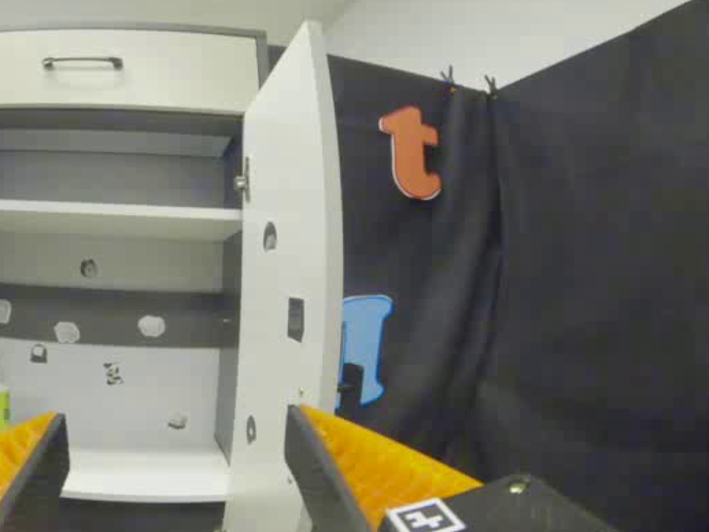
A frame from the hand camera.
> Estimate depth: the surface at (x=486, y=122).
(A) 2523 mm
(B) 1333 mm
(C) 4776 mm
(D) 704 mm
(B)
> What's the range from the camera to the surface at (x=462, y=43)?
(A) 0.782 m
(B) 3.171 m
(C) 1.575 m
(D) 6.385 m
(C)
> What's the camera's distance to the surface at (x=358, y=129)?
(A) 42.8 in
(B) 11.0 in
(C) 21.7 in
(A)
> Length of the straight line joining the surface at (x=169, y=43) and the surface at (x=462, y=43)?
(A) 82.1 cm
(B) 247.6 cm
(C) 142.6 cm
(C)
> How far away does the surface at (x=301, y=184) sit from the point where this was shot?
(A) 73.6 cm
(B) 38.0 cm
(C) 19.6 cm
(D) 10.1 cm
(B)
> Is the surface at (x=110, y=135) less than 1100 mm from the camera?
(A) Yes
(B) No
(A)
